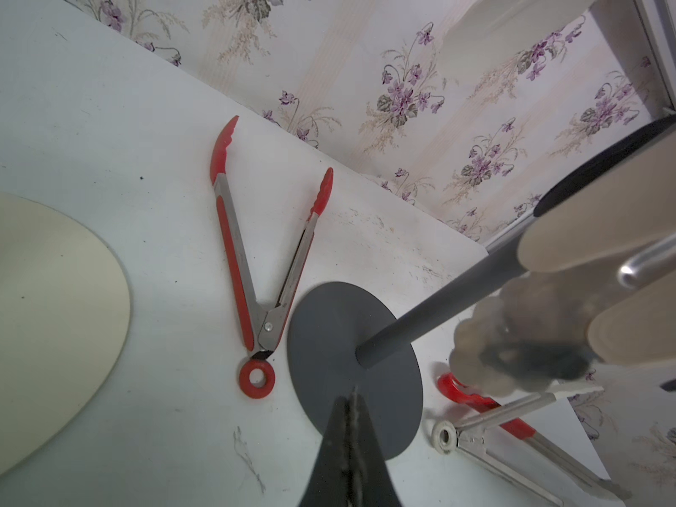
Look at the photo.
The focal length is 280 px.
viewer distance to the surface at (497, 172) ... 546 millimetres
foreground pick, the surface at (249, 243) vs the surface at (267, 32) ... The surface at (249, 243)
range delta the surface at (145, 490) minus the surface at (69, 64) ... -110 millimetres
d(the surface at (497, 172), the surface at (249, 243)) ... 511 millimetres
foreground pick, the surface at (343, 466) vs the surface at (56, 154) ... The surface at (343, 466)
